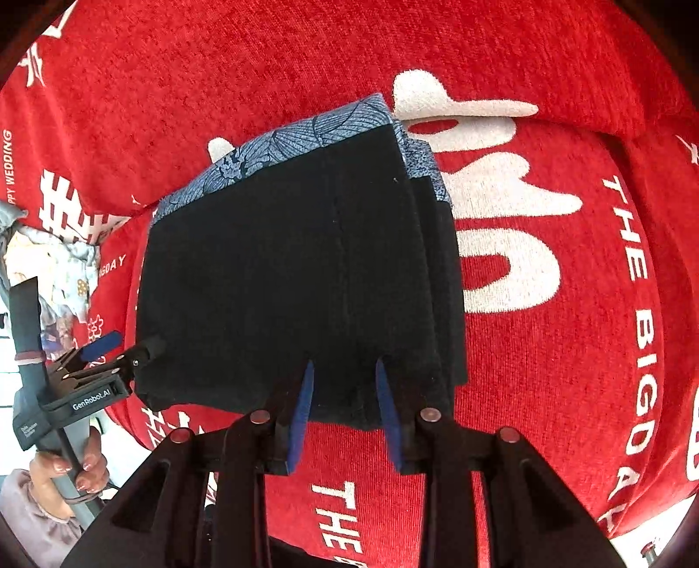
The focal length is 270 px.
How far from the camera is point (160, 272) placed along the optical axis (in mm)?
202

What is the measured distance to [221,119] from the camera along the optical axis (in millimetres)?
200

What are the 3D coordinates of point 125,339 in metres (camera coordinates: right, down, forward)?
(-0.416, 0.082, 0.387)

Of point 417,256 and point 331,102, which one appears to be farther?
point 331,102

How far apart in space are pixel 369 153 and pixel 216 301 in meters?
0.140

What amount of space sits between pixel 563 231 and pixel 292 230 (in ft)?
0.605

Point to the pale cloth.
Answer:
[56, 270]

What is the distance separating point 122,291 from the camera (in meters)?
0.430

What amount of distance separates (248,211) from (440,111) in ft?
0.547

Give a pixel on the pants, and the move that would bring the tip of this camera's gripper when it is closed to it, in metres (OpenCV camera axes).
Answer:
(284, 270), offset (-0.035, -0.052, 0.026)

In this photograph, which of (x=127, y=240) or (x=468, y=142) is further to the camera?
(x=127, y=240)

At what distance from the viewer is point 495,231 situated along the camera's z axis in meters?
0.154

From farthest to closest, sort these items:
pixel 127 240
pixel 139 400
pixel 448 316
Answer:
pixel 127 240 → pixel 139 400 → pixel 448 316

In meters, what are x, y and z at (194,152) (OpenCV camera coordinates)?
(-0.168, -0.163, 0.238)

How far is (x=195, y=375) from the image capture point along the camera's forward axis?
0.169 metres

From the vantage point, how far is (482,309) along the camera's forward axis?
0.152 m

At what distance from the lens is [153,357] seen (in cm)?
17.7

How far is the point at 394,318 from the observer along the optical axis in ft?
0.415

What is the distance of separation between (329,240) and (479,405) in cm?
13.8
